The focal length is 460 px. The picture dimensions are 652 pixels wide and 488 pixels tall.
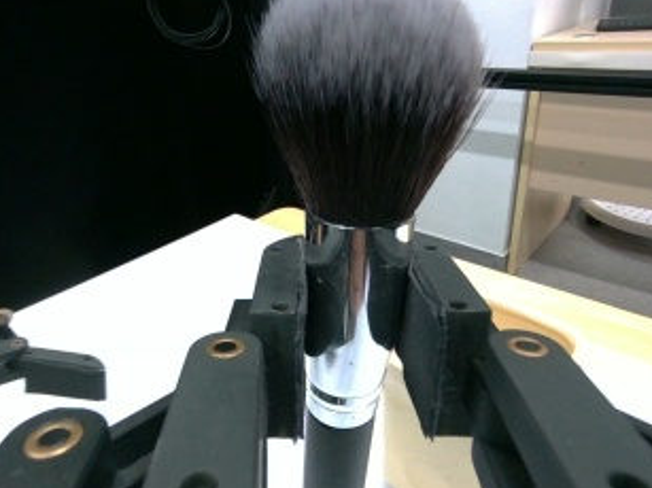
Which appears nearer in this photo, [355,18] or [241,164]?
[355,18]

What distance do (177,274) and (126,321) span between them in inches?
3.60

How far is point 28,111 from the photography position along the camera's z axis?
3.878ft

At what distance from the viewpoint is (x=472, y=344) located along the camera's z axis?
0.253ft

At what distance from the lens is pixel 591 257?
1665 mm

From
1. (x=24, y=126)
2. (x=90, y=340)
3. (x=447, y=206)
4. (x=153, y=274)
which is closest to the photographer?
(x=90, y=340)

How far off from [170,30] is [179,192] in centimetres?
52.0

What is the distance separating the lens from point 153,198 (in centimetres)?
154.2

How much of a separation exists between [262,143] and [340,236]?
178.7 centimetres

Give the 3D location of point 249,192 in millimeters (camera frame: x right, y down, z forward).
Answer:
(-307, -208, 1840)

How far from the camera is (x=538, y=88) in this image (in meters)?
1.003

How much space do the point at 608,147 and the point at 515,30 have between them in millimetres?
400

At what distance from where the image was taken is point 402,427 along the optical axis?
235 millimetres

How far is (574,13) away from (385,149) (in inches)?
66.75

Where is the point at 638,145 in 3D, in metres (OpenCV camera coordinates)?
(0.800, -0.254, 1.204)

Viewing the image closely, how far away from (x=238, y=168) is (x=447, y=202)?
0.784m

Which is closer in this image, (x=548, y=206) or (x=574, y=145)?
(x=574, y=145)

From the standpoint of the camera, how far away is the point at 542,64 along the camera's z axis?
1245mm

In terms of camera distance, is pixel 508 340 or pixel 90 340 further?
pixel 90 340

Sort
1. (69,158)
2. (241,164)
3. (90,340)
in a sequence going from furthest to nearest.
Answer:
(241,164) > (69,158) > (90,340)

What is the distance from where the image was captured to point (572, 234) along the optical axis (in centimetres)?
182.6

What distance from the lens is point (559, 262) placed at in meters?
1.651

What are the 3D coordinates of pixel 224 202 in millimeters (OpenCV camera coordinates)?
(-393, -160, 1767)
